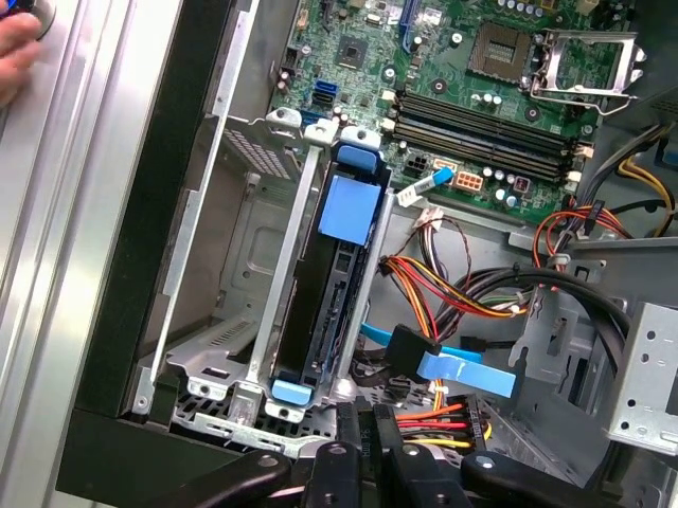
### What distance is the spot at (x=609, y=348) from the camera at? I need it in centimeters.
~21.7 centimeters.

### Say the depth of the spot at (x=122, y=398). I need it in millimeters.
~167 millimeters.

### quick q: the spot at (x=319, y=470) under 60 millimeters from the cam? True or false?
False.

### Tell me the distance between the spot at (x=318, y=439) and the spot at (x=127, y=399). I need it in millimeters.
~80 millimeters.

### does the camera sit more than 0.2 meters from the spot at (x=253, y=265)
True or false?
True.

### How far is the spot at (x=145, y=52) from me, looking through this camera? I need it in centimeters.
~33.8 centimeters.

